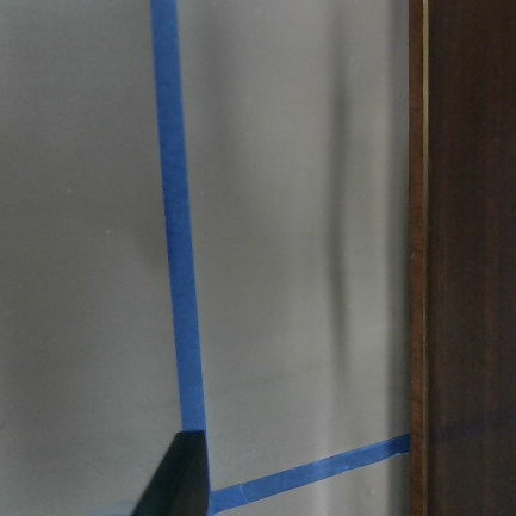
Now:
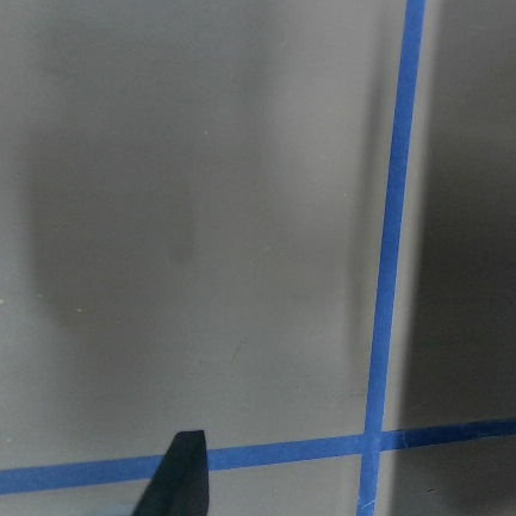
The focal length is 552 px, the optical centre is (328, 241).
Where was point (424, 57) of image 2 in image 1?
[188, 54]
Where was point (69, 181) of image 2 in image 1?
out of view
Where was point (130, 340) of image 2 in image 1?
out of view
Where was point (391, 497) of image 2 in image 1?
out of view
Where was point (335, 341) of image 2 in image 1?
[129, 403]
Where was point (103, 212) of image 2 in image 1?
out of view
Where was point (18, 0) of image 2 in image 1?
out of view
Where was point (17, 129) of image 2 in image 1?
out of view
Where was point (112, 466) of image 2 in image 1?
out of view
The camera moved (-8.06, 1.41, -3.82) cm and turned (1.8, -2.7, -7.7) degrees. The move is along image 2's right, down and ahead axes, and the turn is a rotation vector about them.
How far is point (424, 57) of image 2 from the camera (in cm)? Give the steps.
Match in image 1: (188, 54)
Lens distortion: small
With the camera's turn undone = (188, 54) rotated by (-1.8, 2.7, 7.7) degrees = (241, 60)
Disparity in x = 241 - 424 = -183 px
Pixels from centre = 241 - 328 = -87 px
Depth = (focal length · move right - pixels from centre · move ahead) / disparity = (552 · (-8.06) - (-87) · (-3.82)) / (-183) = (-4449.12 - 332.34) / (-183) = -4781.46 / (-183) = 26.1 cm
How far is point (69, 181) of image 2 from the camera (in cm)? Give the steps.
Match in image 1: out of view, so can't triangulate
Estimated depth ≈ 20.7 cm
